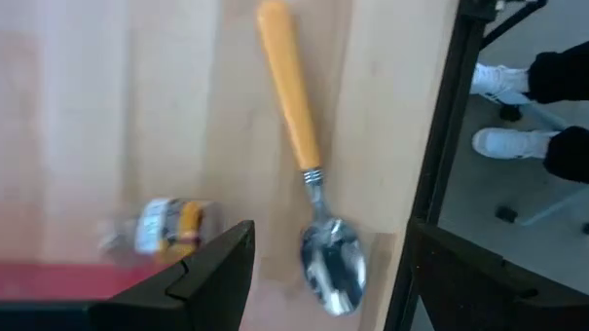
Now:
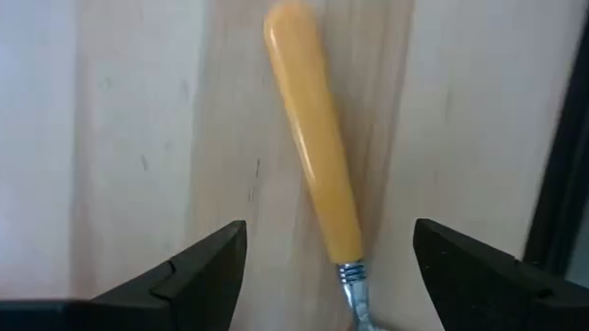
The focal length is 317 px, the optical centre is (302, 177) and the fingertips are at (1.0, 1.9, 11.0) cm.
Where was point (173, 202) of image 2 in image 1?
[194, 132]
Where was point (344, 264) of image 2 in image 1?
[307, 170]
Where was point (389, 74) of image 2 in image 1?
[337, 49]
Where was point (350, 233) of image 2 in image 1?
[312, 149]
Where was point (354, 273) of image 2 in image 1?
[314, 176]
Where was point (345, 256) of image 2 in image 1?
[309, 164]
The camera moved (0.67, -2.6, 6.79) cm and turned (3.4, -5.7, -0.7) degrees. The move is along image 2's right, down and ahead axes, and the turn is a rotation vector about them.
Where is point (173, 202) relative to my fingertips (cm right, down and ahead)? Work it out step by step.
Match in image 1: (194, 132)
Lens distortion: small
Without the rotation = (194, 132) rotated by (-3.4, 5.7, 0.7) degrees = (229, 151)
Parallax in x = 229 - 173 = 56 px
Pixels from centre = 229 - 302 = -73 px
Depth = (focal length * move right - pixels from centre * move ahead) / parallax = (317 * 0.67 - (-73) * 6.79) / 56 = (212.39 - (-495.67)) / 56 = 708.06 / 56 = 12.6 cm
Right of the camera = (x - centre x) * depth / focal length = (173 - 302) * 12.6 / 317 = -5.1 cm
Down from the camera = (y - centre y) * depth / focal length = (202 - 177) * 12.6 / 317 = 1.0 cm
Offset = (right, down, depth) - fingertips = (-5.1, 1.0, 12.6) - (1.0, 1.9, 11.0) = (-6.1, -0.9, 1.6) cm
Between the fingers? no
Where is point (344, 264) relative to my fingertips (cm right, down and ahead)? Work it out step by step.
Match in image 1: (307, 170)
Lens distortion: small
Without the rotation = (307, 170) rotated by (-3.4, 5.7, 0.7) degrees = (339, 189)
Parallax in y = 189 - 264 = -75 px
Pixels from centre = 189 - 177 = 12 px
Depth = (focal length * move down - pixels from centre * move ahead) / parallax = (317 * (-2.6) - 12 * 6.79) / (-75) = (-824.2 - 81.48) / (-75) = -905.68 / (-75) = 12.1 cm
Right of the camera = (x - centre x) * depth / focal length = (344 - 302) * 12.1 / 317 = 1.6 cm
Down from the camera = (y - centre y) * depth / focal length = (264 - 177) * 12.1 / 317 = 3.3 cm
Offset = (right, down, depth) - fingertips = (1.6, 3.3, 12.1) - (1.0, 1.9, 11.0) = (0.6, 1.4, 1.1) cm
Between the fingers? maybe
